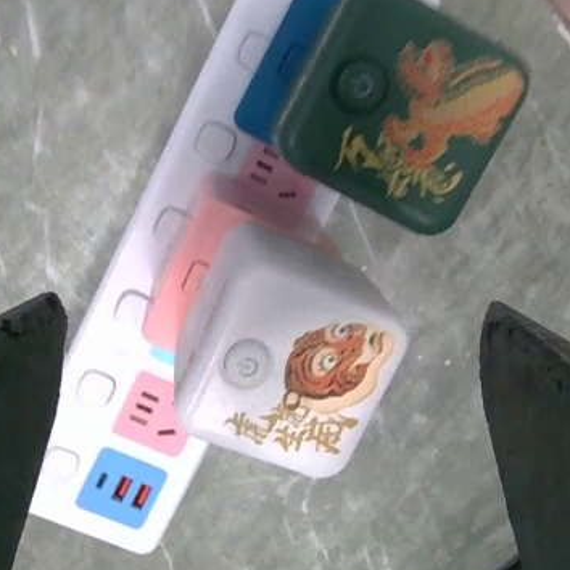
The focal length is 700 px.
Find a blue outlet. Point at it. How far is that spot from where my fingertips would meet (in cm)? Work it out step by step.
Where the fingertips would meet: pixel (272, 313), depth ≈ 14.9 cm
Blue outlet: pixel (124, 483), depth ≈ 33.3 cm
Ahead = object depth - fingertip depth = 33.3 - 14.9 = 18.4 cm
Right of the fingertips ≈ -7.8 cm
Down from the fingertips ≈ 10.4 cm
Distance = sqrt(ahead^2 + right^2 + down^2) = sqrt(18.4^2 + (-7.8)^2 + 10.4^2) = 22.5 cm
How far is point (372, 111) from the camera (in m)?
0.186
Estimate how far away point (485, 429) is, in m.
0.374
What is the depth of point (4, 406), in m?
0.117
